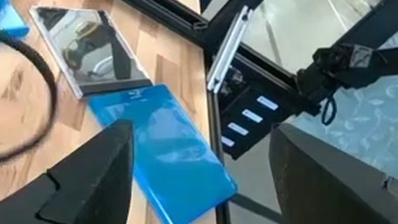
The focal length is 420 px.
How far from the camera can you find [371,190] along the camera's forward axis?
73 mm

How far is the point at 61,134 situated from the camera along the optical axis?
1.465 feet

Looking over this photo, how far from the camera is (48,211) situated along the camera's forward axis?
6.1 cm

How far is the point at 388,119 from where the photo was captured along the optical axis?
2.38 metres

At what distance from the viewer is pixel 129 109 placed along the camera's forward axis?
53.6cm

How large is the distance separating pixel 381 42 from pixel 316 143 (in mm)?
2494

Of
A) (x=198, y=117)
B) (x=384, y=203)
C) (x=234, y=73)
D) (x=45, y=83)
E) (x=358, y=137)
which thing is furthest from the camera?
(x=358, y=137)

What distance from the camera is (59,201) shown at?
64 mm

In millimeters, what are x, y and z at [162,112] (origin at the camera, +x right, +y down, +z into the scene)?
(-51, 0, 571)

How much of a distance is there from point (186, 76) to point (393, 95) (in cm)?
199.1

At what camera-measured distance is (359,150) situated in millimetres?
2490

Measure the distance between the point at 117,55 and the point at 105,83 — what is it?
76 mm

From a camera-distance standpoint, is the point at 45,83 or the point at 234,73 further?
the point at 234,73

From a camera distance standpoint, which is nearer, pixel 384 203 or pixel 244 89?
pixel 384 203

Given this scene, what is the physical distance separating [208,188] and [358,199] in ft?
1.54

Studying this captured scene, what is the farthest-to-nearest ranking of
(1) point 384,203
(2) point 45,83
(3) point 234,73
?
(3) point 234,73 → (2) point 45,83 → (1) point 384,203

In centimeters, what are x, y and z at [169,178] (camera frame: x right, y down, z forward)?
(-3.5, 7.7, 50.1)

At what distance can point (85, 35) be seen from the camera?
1.902 ft

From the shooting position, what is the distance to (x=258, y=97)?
88.3cm

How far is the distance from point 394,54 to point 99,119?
554mm

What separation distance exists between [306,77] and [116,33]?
445mm

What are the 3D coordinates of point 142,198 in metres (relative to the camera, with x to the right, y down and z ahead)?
(-0.063, 0.093, 0.467)

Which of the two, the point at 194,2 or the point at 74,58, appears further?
the point at 194,2
